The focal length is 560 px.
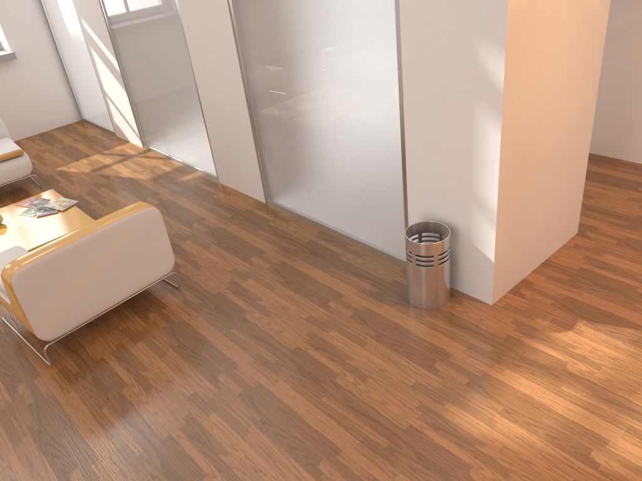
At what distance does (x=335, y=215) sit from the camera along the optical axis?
13.1 ft

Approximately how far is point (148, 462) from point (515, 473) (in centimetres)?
159

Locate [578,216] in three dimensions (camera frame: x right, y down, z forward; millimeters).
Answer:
(1684, -158, 3629)

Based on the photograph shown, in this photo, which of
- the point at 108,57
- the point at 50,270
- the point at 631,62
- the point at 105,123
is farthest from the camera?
the point at 105,123

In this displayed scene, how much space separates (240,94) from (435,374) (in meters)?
2.55

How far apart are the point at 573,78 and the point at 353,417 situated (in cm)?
210

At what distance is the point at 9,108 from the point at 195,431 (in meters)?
5.76

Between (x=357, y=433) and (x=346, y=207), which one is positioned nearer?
(x=357, y=433)

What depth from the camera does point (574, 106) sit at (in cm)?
308

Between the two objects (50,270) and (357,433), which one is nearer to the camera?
(357,433)

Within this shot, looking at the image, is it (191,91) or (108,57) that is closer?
(191,91)

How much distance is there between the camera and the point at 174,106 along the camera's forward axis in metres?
5.16

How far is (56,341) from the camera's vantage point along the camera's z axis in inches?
122

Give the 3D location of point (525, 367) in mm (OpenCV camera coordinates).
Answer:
(1009, 629, 2741)

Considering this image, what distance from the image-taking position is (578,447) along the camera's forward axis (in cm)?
233

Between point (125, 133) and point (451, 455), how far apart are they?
17.4 feet

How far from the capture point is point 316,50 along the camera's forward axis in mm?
3379

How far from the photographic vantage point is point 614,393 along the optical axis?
255 centimetres

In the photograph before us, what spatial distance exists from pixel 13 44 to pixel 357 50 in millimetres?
5289

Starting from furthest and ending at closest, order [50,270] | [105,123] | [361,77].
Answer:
1. [105,123]
2. [361,77]
3. [50,270]

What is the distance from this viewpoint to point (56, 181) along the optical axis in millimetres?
5587

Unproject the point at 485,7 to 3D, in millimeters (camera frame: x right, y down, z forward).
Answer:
(718, -1019, 2426)

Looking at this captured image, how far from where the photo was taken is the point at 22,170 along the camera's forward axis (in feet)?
17.4
